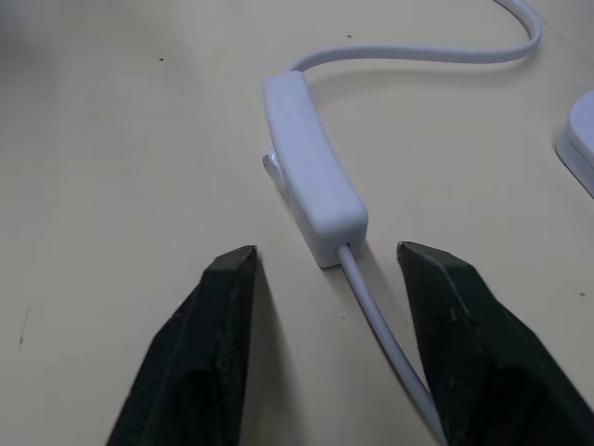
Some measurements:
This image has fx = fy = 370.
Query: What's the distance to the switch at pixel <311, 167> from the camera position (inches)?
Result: Roughly 3.9 inches from the viewpoint.
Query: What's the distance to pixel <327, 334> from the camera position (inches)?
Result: Roughly 3.9 inches from the viewpoint.
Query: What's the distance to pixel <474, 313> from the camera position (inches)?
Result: Roughly 2.6 inches from the viewpoint.
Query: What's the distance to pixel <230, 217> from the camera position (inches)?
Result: Roughly 4.6 inches from the viewpoint.
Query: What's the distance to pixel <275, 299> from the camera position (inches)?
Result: Roughly 4.1 inches from the viewpoint.
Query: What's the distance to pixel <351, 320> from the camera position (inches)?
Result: Roughly 3.9 inches from the viewpoint.
